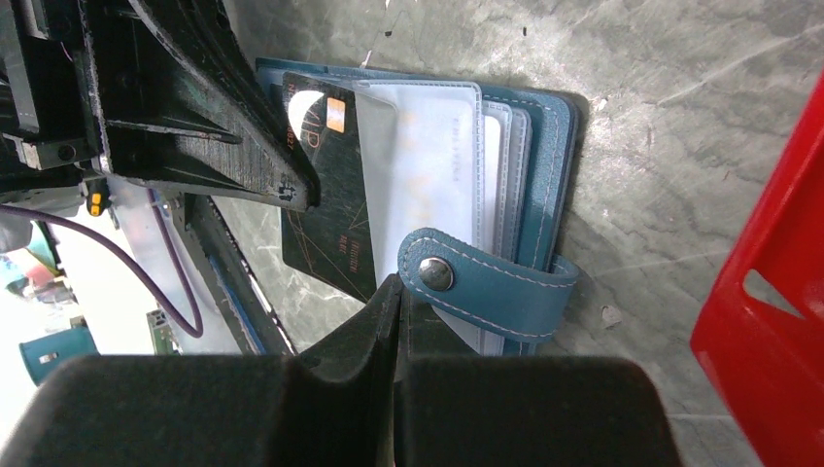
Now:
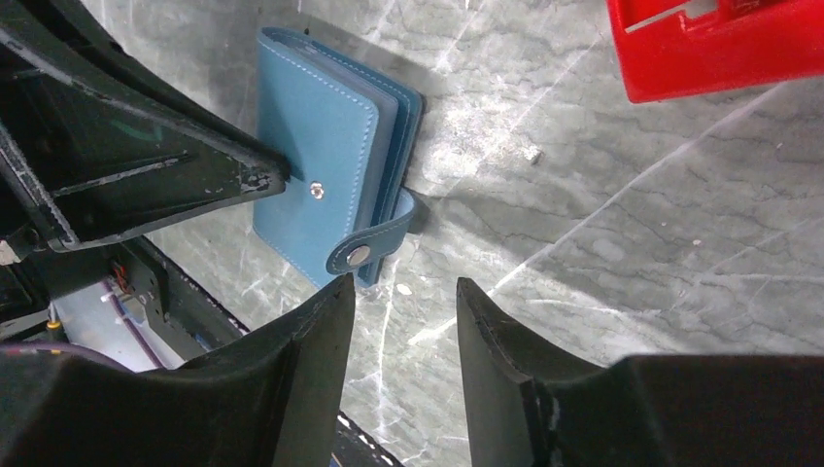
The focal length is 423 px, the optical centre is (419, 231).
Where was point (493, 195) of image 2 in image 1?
hidden
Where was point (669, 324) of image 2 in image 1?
out of view
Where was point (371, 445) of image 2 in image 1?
hidden
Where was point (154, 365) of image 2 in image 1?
[171, 257]
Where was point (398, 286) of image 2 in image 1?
hidden
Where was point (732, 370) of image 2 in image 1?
on the gripper
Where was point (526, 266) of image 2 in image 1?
hidden
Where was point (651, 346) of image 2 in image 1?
out of view
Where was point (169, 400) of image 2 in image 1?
on the gripper
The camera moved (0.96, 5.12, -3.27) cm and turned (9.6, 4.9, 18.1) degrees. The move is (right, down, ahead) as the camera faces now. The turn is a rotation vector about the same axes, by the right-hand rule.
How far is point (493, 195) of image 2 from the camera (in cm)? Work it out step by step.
Same point in image 1: hidden, so can't triangulate
Estimated depth ≈ 15.8 cm
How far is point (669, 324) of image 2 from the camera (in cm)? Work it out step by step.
Same point in image 1: out of view, so can't triangulate
Estimated depth ≈ 14.0 cm
